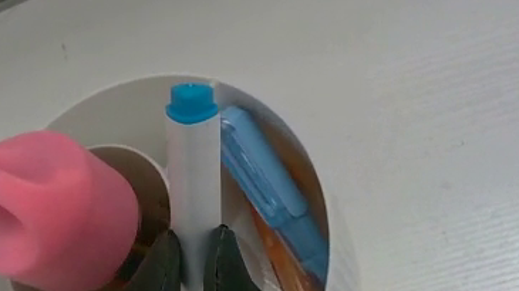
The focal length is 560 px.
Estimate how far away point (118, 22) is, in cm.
38.8
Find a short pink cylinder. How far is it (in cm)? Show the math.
Location: (49, 216)
Edges: (18, 281), (71, 139)
Size in pixels = √((71 − 18)² + (281 − 139)²) = 152 px
Real size ≈ 4.0 cm
Distance from the camera = focal length × real size ÷ size in pixels = 560 × 4.0 ÷ 152 = 14.7 cm
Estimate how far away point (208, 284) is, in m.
0.11
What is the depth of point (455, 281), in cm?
24.3
